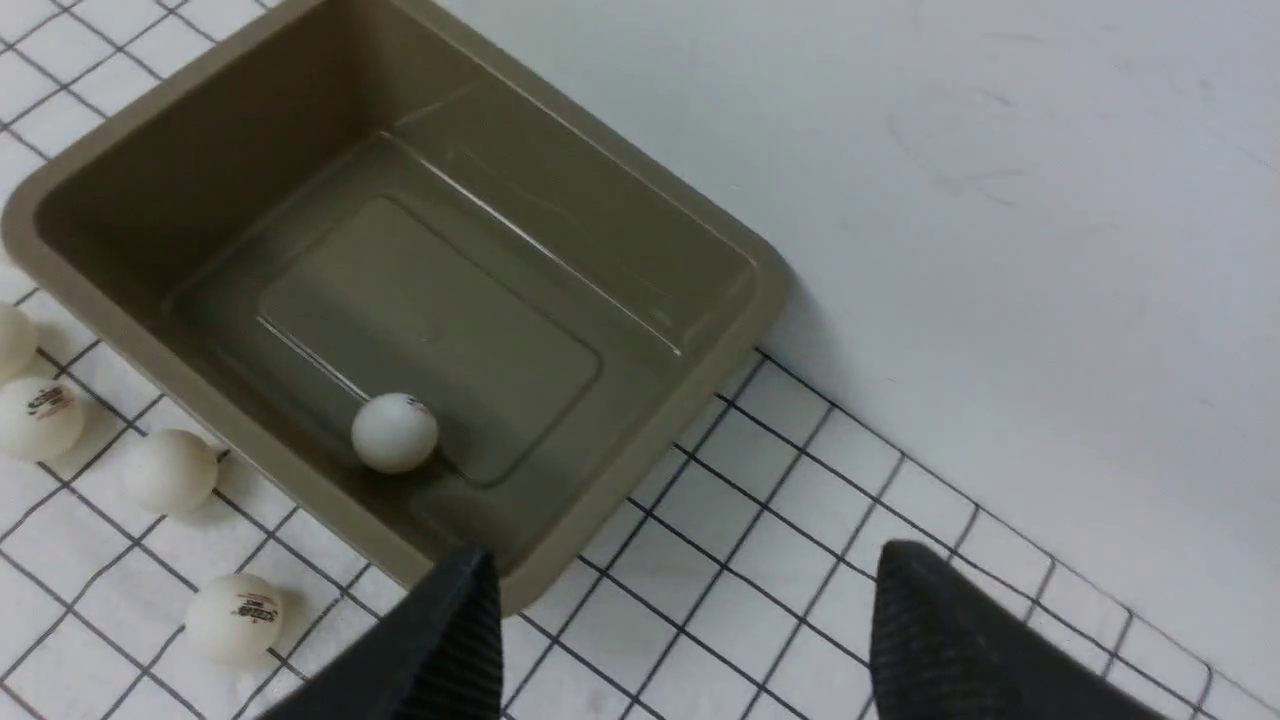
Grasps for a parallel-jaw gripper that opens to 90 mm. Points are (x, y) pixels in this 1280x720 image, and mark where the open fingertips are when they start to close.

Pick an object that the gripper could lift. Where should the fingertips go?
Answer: [[196, 578], [291, 664]]

